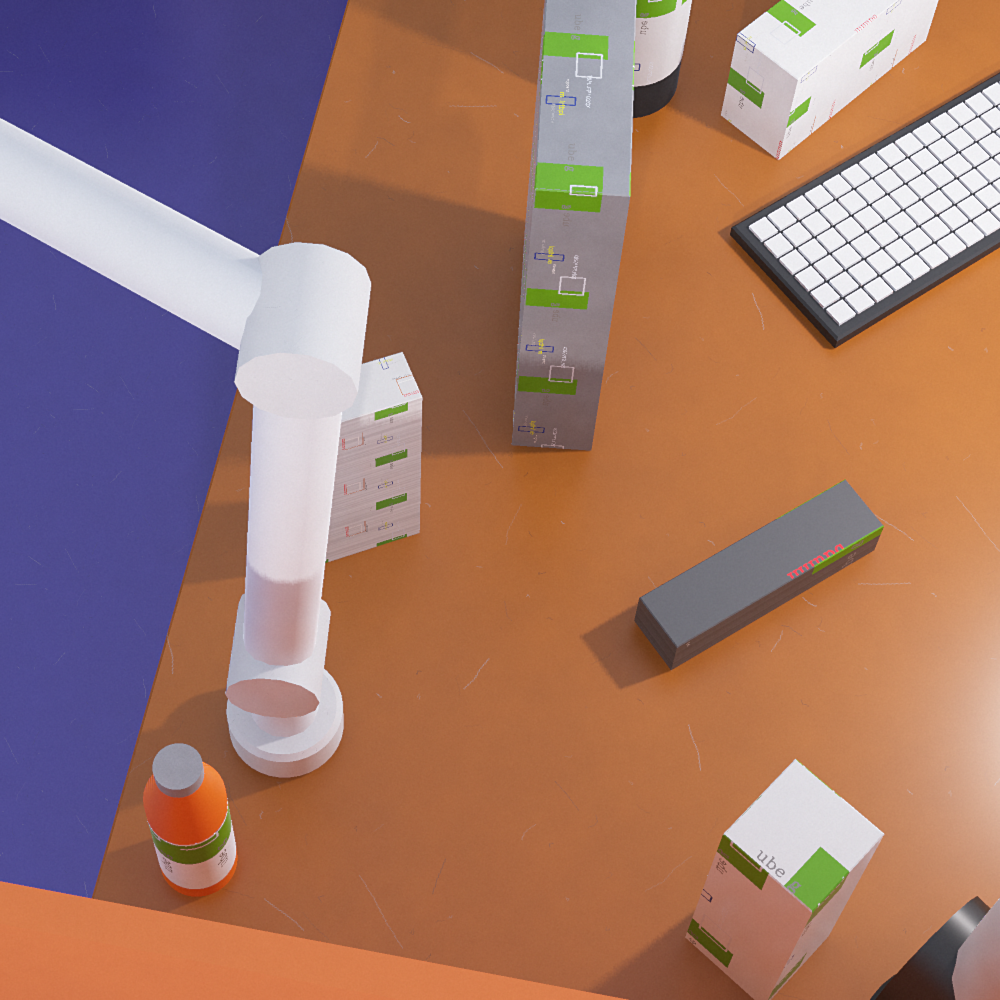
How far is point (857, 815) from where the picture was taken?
127.4 cm

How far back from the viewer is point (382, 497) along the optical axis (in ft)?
4.939

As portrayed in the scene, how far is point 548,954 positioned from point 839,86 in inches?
29.52

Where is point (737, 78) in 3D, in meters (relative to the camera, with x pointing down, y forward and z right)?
(-0.336, 1.726, 0.189)

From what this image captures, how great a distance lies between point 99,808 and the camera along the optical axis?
2309mm

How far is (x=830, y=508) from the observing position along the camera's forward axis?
1553 mm

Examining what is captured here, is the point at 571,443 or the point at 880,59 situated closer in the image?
the point at 571,443

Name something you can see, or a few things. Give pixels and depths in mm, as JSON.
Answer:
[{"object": "box", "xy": [574, 218], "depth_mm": 1366}]

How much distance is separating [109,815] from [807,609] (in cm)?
101.8

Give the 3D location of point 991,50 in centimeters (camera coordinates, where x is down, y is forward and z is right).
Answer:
(-37.8, 182.3, 41.4)

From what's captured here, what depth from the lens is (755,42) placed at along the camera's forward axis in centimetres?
168.5

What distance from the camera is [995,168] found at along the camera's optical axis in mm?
1739

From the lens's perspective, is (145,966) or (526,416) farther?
(526,416)

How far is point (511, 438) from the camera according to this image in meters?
1.615

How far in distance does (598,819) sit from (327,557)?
27.1cm

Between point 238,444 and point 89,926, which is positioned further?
point 238,444

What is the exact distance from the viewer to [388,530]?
1550mm

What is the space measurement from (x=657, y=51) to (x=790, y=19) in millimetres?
107
